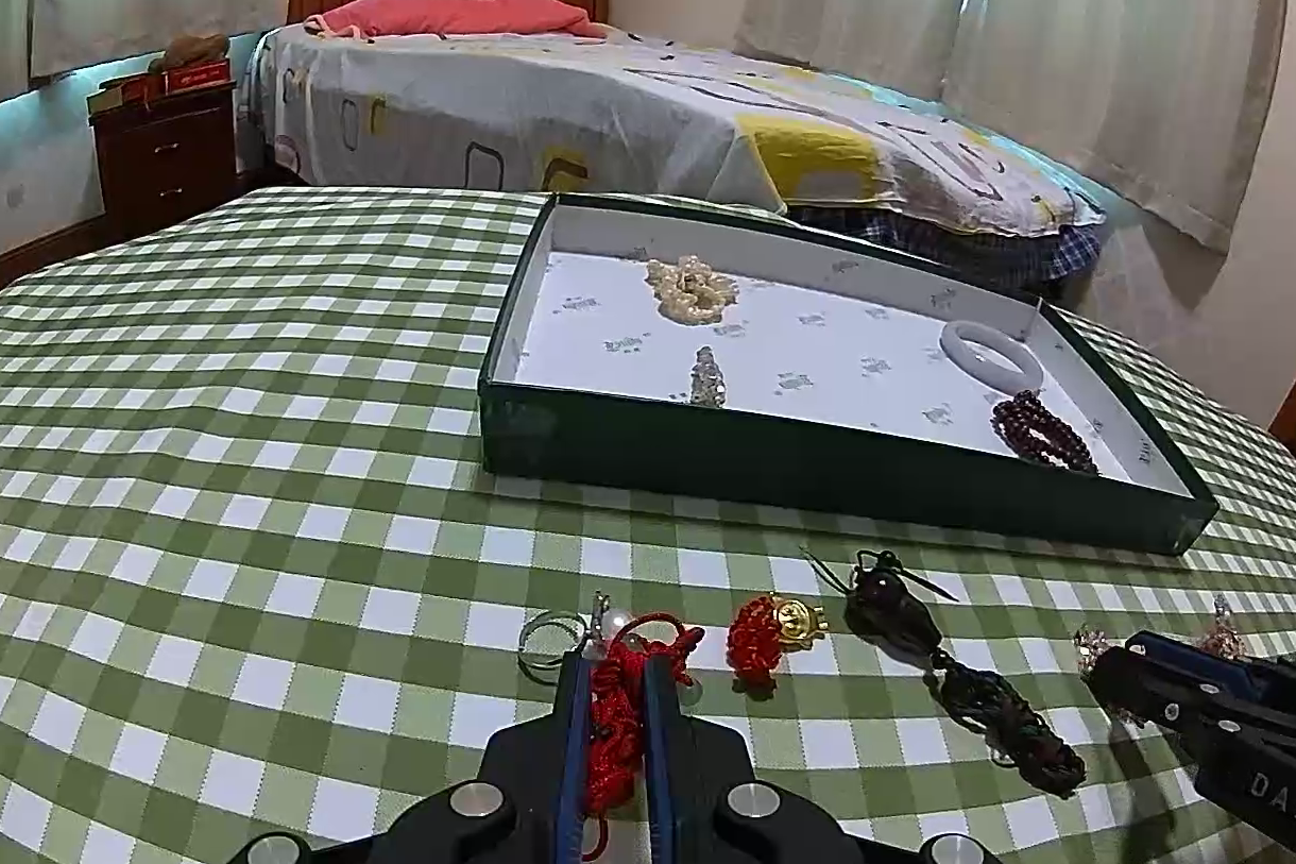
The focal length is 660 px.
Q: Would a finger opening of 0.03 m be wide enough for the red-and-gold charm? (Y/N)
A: Y
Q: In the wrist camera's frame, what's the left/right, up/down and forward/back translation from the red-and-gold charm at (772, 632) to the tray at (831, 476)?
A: 0.029 m right, 0.043 m up, 0.039 m forward
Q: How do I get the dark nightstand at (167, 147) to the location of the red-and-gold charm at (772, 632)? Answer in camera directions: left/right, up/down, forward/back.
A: 1.343 m right, 1.088 m down, 1.170 m back
